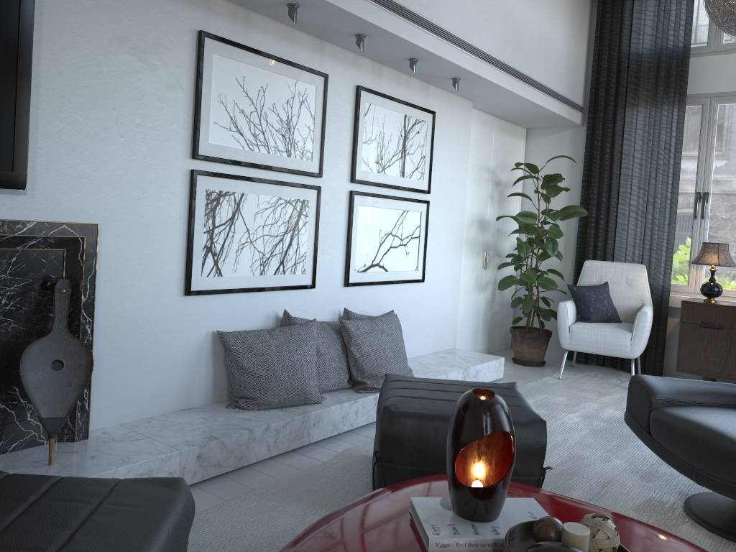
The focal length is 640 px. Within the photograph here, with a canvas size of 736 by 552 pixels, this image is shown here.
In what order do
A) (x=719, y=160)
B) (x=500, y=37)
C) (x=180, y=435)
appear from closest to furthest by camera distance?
(x=180, y=435) → (x=500, y=37) → (x=719, y=160)

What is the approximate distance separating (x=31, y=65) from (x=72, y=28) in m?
0.29

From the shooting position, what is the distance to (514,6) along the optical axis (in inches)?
157

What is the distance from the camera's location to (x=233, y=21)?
2.74 metres

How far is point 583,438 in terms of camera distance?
10.2 feet

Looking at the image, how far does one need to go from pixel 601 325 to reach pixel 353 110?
7.56 feet

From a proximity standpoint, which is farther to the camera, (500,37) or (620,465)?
(500,37)

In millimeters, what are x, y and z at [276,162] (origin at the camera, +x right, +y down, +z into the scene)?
(-428, -413, 2976)

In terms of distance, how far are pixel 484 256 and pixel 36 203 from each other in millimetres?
3493

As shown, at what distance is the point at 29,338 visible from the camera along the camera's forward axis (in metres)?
2.12

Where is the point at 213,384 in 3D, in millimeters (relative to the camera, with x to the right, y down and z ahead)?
(-680, 590, 2797)

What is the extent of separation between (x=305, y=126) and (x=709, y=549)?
2360 millimetres

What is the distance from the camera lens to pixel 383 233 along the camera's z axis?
3.69 meters

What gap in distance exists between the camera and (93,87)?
227 centimetres

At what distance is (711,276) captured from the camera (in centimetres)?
426

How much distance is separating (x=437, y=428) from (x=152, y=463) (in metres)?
0.95

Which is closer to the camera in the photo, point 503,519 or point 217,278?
point 503,519

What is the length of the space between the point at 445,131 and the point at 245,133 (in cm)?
175

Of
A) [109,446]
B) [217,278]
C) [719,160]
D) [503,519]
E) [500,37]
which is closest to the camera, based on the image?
[503,519]

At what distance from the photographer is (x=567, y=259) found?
5.22m

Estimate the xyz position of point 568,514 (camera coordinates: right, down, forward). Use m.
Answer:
(0.49, 0.64, 1.54)

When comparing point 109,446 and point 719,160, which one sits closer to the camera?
point 109,446

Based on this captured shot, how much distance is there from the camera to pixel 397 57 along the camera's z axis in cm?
344
